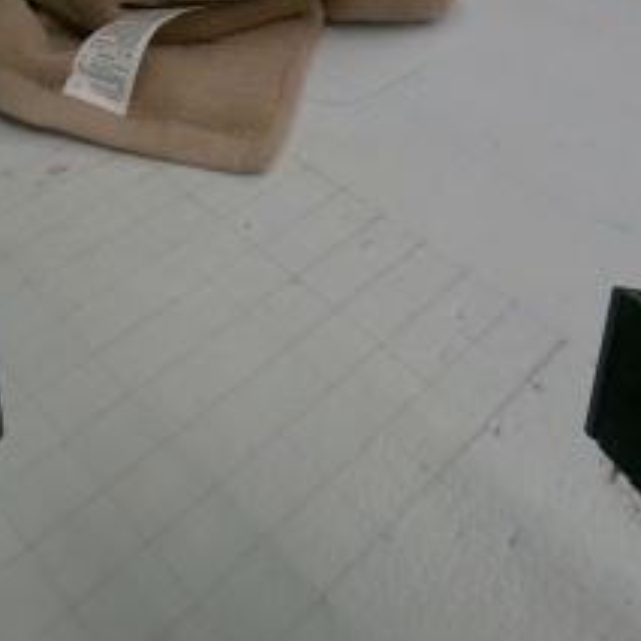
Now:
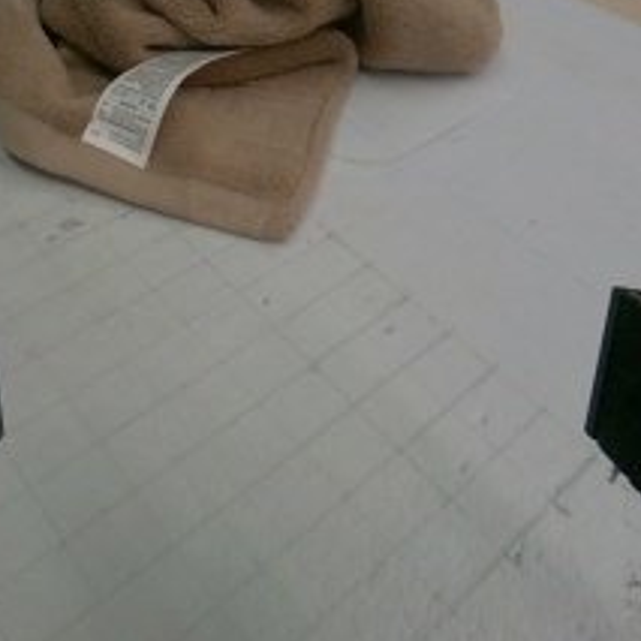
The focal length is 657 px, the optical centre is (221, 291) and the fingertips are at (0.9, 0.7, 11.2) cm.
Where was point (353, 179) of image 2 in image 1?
[325, 117]
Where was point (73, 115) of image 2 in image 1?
[54, 69]
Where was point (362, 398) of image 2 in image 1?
[343, 303]
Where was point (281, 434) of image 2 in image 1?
[268, 337]
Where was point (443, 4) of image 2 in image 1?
out of view
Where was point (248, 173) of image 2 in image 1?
[224, 114]
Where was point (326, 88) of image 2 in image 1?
[294, 40]
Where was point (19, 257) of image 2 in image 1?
[9, 200]
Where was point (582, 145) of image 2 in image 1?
[540, 78]
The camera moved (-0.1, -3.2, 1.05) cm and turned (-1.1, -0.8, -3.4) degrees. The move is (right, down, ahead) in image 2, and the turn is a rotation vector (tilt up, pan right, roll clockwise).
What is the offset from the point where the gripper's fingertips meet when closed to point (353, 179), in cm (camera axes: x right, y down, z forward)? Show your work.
Match in image 1: (325, 117)
Lens distortion: small
With the camera's turn undone = (325, 117) rotated by (1.1, 0.8, 3.4) degrees = (346, 110)
Parallax in y = 110 − 179 = -69 px
Pixels from centre = 110 − 291 = -181 px
Depth = (focal length × move down − pixels from centre × move ahead) / parallax = (657 × (-3.2) − (-181) × 1.05) / (-69) = (-2102.4 − (-190.05)) / (-69) = -1912.35 / (-69) = 27.7 cm
Right of the camera = (x − centre x) × depth / focal length = (353 − 221) × 27.7 / 657 = 5.6 cm
Down from the camera = (y − centre y) × depth / focal length = (179 − 291) × 27.7 / 657 = -4.7 cm
From the fingertips = (right, down, depth) − fingertips = (5.6, -4.7, 27.7) − (0.9, 0.7, 11.2) = (4.7, -5.4, 16.5) cm
Between the fingers? no
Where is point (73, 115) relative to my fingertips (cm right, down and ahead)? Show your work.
Match in image 1: (54, 69)
Lens distortion: small
With the camera's turn undone = (54, 69) rotated by (1.1, 0.8, 3.4) degrees = (76, 46)
Parallax in y = 46 − 115 = -69 px
Pixels from centre = 46 − 291 = -245 px
Depth = (focal length × move down − pixels from centre × move ahead) / parallax = (657 × (-3.2) − (-245) × 1.05) / (-69) = (-2102.4 − (-257.25)) / (-69) = -1845.15 / (-69) = 26.7 cm
Right of the camera = (x − centre x) × depth / focal length = (73 − 221) × 26.7 / 657 = -6.0 cm
Down from the camera = (y − centre y) × depth / focal length = (115 − 291) × 26.7 / 657 = -7.2 cm
From the fingertips = (right, down, depth) − fingertips = (-6.0, -7.2, 26.7) − (0.9, 0.7, 11.2) = (-6.9, -7.9, 15.5) cm
Between the fingers? no
